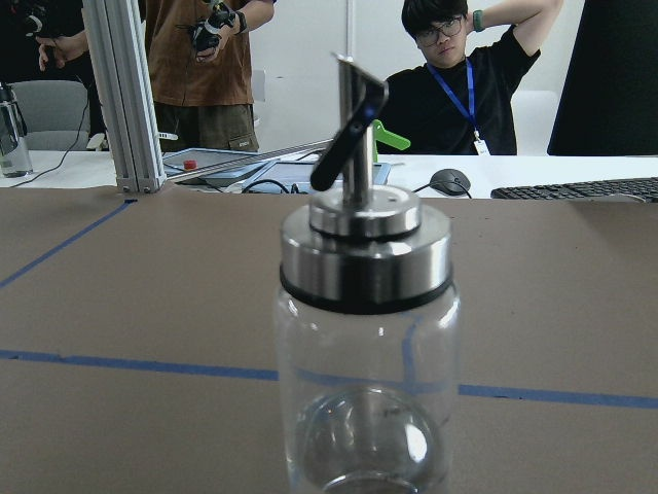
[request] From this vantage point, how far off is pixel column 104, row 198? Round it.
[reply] 70 cm
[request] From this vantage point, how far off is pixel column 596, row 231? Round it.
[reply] 56 cm
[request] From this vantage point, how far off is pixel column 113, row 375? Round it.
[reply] 34 cm
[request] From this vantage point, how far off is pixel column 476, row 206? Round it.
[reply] 64 cm
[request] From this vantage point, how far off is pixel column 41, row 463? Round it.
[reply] 27 cm
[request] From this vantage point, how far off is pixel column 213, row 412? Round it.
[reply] 30 cm
